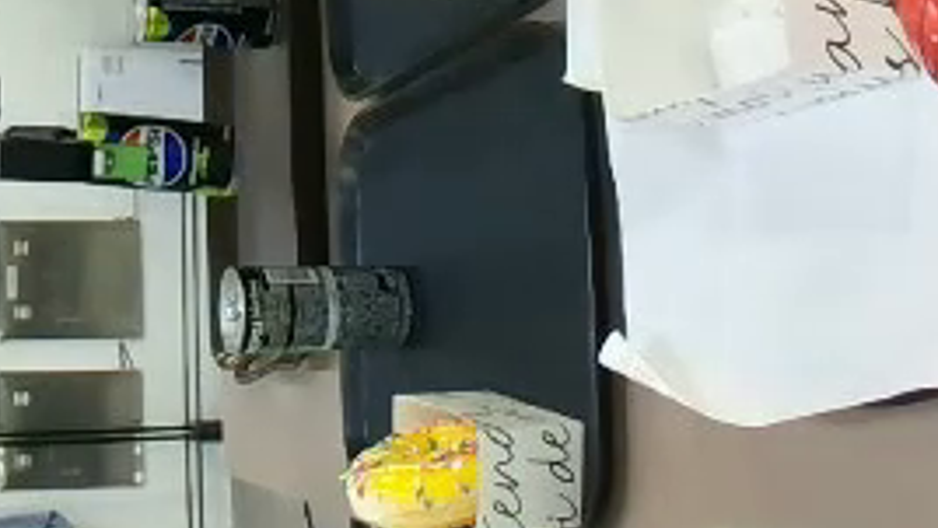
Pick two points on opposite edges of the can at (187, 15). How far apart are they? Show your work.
Physical size ≈ 11.5 cm
Edges: (136, 10), (276, 24)
Size in the image = √((276 - 136)² + (24 - 10)²) = 141 px
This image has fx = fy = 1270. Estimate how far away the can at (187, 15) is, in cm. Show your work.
Depth = focal length × physical size / size in the image = 1270 × 11.5 / 141 = 103.6 cm
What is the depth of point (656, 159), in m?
0.478
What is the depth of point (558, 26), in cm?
61.2
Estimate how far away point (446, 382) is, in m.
0.732
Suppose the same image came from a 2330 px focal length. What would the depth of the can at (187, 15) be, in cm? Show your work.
Depth = focal length × physical size / size in the image = 2330 × 11.5 / 141 = 190.0 cm
